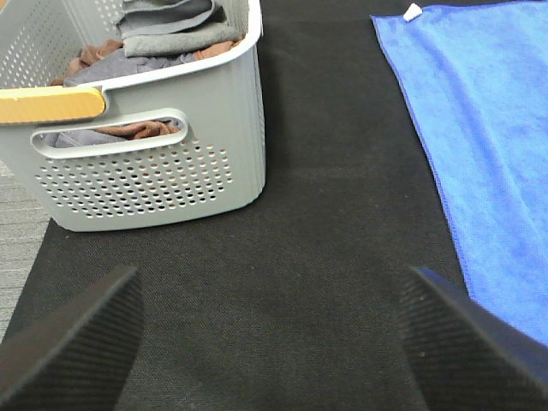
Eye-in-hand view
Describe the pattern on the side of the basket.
The side of the basket has rows of small round holes below its handle opening.
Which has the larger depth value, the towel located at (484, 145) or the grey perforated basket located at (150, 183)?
towel
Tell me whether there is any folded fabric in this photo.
Yes, there is.
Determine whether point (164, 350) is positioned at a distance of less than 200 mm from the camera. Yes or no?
No.
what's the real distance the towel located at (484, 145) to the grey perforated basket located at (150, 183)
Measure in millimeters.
370
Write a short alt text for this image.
A grey basket of folded cloths and a blue cloth sit on a black surface, with blurry dark gripper fingers in the foreground.
